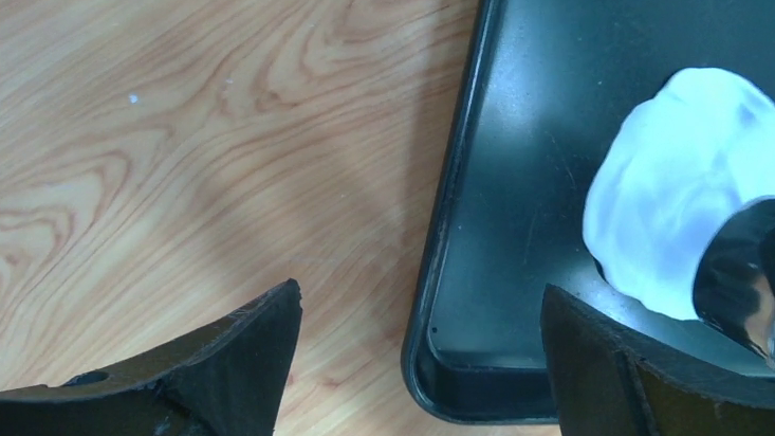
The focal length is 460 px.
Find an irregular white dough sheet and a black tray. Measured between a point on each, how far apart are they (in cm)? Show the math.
Irregular white dough sheet: at (706, 153), depth ~ 21.3 cm
Black tray: at (582, 44), depth ~ 18.3 cm
Offset in the image plane ~ 7.9 cm
Depth offset = 21.3 - 18.3 = 3.0 cm
Total distance = sqrt(offset in the image plane**2 + depth offset**2) = sqrt(7.9**2 + 3.0**2) = 8.5 cm
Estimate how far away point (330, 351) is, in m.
0.206
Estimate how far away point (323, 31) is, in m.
0.159
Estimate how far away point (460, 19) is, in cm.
16.8
